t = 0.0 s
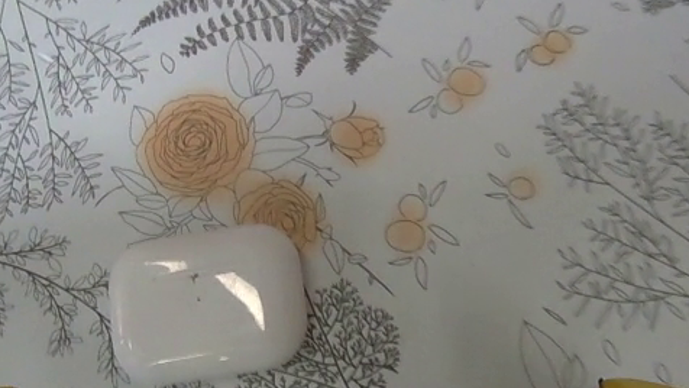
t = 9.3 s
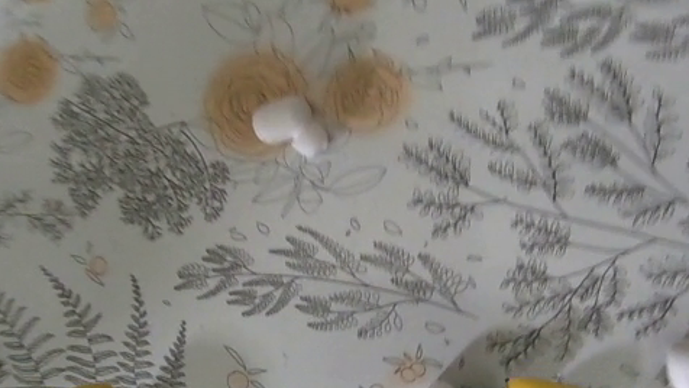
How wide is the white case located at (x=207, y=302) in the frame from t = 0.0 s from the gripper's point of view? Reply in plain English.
The real-world width of the white case located at (x=207, y=302) in the frame from t = 0.0 s is close to 60 mm.
